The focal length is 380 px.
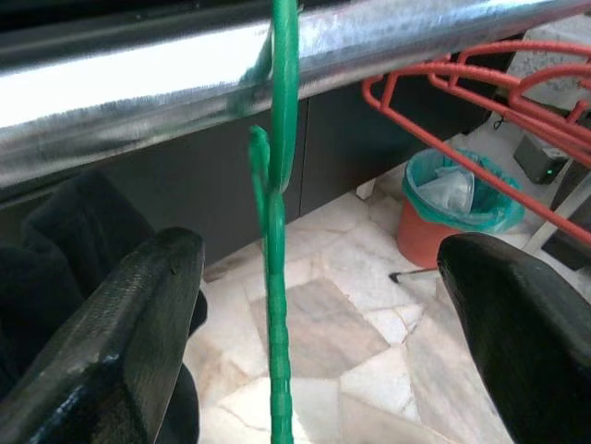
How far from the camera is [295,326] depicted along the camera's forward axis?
90.4 centimetres

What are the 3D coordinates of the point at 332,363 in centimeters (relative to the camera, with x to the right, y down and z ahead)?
(6.3, 31.0, 85.5)

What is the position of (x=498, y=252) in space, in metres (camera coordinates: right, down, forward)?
(0.040, 0.006, 0.079)

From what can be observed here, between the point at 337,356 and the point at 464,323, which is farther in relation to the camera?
the point at 337,356

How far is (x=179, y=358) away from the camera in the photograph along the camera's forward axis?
80 millimetres

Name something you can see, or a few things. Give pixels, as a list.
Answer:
- green hanger [277,277]

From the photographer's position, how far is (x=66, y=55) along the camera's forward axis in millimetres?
96

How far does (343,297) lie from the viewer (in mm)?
963

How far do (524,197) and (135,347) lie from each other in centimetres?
34.8

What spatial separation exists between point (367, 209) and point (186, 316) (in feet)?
3.633

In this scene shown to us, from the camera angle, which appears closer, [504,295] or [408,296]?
[504,295]

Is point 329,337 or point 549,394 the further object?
point 329,337

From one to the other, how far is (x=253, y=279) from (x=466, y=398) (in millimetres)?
556

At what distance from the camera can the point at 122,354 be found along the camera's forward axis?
0.185 feet

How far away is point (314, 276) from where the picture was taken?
0.997 meters

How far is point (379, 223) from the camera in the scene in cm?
113.2

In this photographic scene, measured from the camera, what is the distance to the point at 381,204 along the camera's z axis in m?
1.183

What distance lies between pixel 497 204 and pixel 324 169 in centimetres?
41.7
